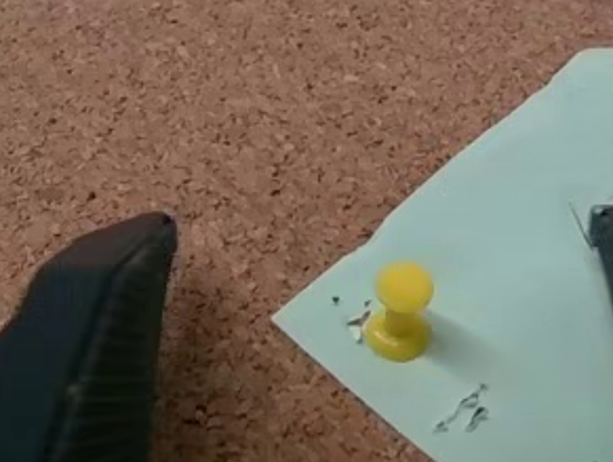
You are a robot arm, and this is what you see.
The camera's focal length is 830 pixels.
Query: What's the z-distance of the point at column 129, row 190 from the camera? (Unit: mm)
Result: approx. 122 mm
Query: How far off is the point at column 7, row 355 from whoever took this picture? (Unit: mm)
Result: approx. 75 mm
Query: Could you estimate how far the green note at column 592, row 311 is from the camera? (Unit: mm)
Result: approx. 104 mm
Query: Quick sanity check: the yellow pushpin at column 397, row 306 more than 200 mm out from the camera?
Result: no
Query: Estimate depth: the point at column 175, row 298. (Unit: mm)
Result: approx. 110 mm
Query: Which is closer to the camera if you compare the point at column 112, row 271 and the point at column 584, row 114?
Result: the point at column 112, row 271
